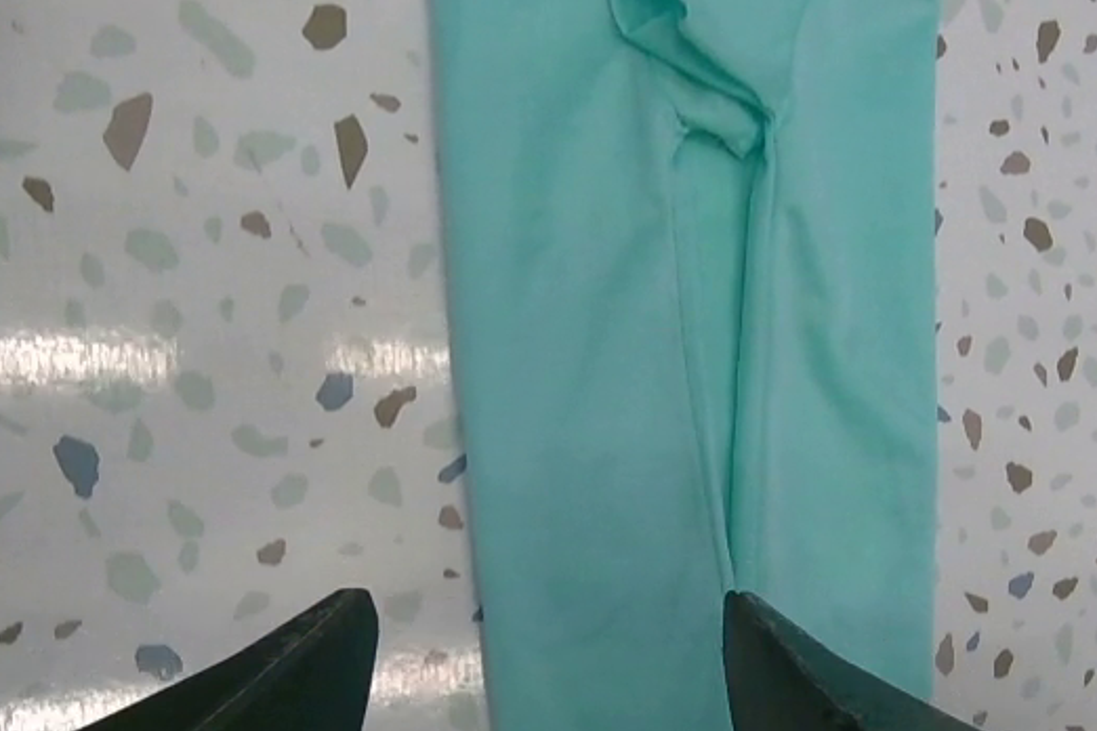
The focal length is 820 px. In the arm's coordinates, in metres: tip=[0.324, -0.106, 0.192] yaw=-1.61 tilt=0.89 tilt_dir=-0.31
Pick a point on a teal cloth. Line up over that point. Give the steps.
Teal cloth: at (688, 141)
Going straight down, the gripper lands at: (412, 533)
Error right in the picture ≈ 0.115 m
Error up in the picture ≈ 0.169 m
Picture right, in the arm's axes = (cos(yaw), sin(yaw)) = (cos(-1.61), sin(-1.61)) = (-0.039, -0.999)
Picture up, in the arm's axes = (-sin(yaw), cos(yaw)) = (0.999, -0.039)
Move = error right * picture right + error up * picture up = 0.115 * (-0.039, -0.999) + 0.169 * (0.999, -0.039) = (0.164, -0.121) m
New position = tip + move = (0.324, -0.106) + (0.164, -0.121) = (0.488, -0.227) m
Distance to move = sqrt(0.164^2 + (-0.121)^2) = 0.204 m
Lined up before moving (within 0.02 m)? 0.204 >= 0.02, so no
